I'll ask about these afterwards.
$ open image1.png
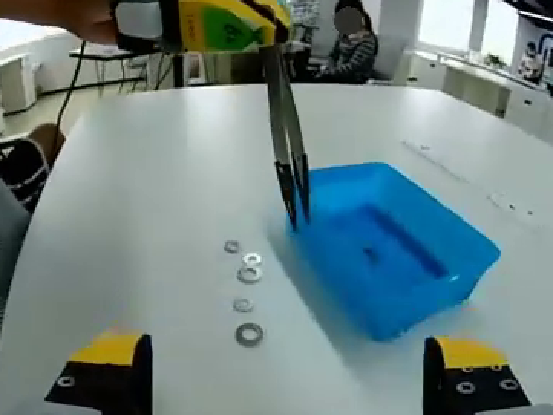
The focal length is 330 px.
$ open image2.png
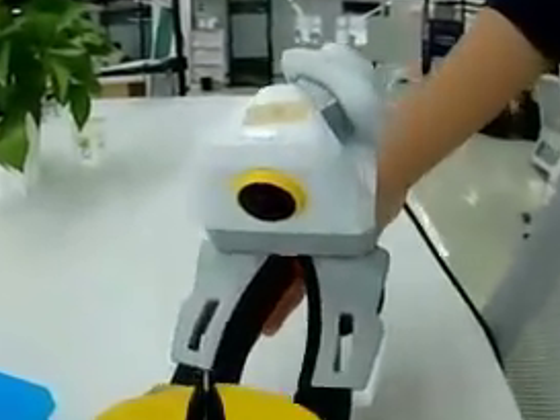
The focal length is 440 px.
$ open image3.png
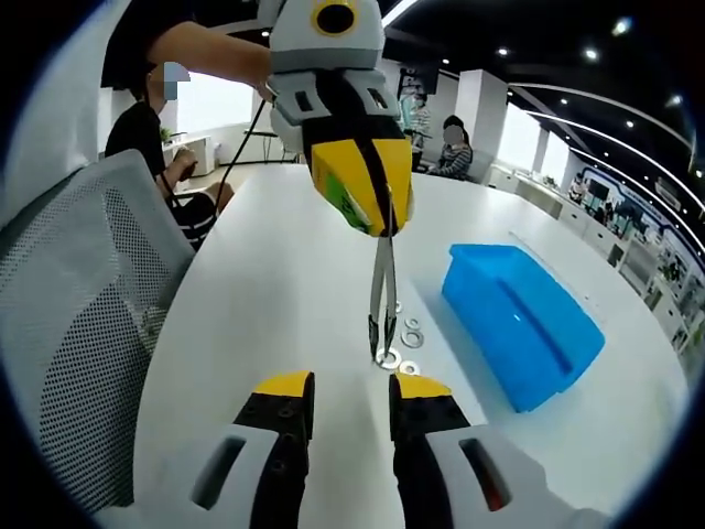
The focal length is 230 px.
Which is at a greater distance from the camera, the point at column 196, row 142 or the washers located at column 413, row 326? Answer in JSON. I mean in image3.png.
{"result": "point at column 196, row 142"}
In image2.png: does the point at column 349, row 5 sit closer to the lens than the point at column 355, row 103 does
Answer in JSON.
{"result": false}
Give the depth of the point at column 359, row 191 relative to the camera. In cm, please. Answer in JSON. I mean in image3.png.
{"result_cm": 9.3}
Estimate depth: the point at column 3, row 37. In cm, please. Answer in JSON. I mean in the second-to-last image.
{"result_cm": 42.0}
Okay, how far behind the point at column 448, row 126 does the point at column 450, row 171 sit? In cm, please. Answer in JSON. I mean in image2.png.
{"result_cm": 347.8}
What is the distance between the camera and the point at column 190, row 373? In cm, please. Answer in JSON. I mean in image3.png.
{"result_cm": 12.4}
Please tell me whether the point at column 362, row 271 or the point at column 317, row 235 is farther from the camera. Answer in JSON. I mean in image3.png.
{"result": "point at column 317, row 235"}
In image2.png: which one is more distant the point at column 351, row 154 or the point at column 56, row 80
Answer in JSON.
{"result": "point at column 56, row 80"}
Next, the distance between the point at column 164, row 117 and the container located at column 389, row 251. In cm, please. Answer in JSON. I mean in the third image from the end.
{"result_cm": 48.5}
